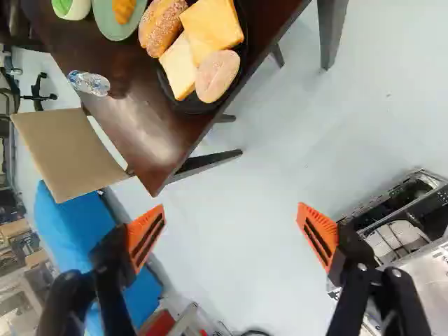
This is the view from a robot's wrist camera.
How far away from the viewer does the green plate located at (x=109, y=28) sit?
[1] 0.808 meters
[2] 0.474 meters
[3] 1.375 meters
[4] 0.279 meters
[2]
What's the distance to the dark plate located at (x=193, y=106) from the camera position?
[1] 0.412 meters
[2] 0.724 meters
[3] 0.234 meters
[1]
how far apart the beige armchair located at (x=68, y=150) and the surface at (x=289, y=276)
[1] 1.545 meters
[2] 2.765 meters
[1]
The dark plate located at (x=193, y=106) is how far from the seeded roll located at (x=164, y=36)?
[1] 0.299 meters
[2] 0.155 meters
[2]
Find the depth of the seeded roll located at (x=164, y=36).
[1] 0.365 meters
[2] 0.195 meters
[1]
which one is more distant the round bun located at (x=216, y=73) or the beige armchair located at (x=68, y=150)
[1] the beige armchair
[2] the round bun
[1]
